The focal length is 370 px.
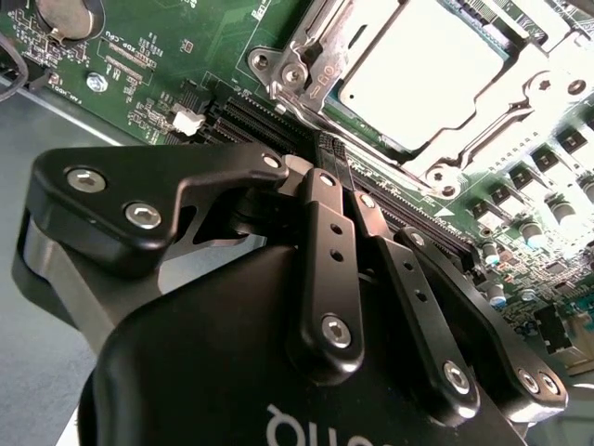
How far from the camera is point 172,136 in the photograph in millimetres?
158

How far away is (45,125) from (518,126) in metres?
0.185

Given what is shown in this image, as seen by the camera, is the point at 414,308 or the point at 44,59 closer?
the point at 414,308

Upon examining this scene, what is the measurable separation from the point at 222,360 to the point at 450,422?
0.151 ft

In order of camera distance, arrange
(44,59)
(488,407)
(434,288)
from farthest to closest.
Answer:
(44,59) > (434,288) > (488,407)

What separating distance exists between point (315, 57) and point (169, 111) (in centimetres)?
6.7

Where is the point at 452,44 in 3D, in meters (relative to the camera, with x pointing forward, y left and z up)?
(0.116, -0.050, 0.056)

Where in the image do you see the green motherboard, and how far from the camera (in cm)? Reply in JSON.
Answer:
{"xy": [139, 65], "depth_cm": 14.4}

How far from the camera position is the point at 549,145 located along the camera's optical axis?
0.141 meters

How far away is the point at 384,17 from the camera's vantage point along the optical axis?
0.114 meters

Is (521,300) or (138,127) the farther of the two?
(521,300)

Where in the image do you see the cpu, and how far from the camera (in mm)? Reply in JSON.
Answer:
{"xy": [423, 78], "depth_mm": 124}

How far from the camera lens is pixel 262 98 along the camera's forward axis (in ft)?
0.477

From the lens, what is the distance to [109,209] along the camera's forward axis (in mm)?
72

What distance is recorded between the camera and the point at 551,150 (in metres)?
0.142

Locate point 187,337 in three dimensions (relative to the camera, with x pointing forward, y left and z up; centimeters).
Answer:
(6.3, 1.8, -2.0)

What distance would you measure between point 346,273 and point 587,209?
0.136m

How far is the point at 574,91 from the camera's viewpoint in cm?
12.8

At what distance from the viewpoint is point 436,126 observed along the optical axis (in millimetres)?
135
